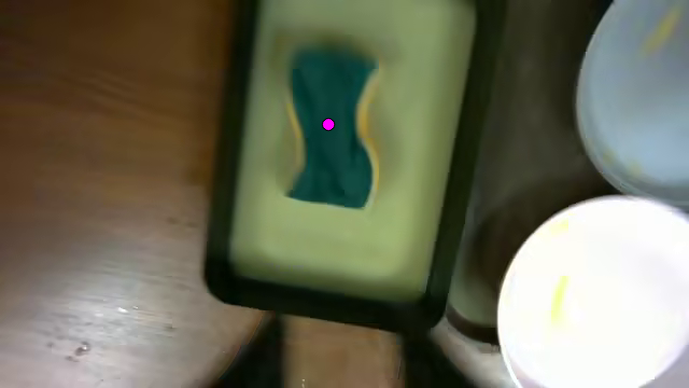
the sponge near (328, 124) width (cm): 5.8
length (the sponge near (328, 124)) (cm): 11.3
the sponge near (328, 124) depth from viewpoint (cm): 25.6
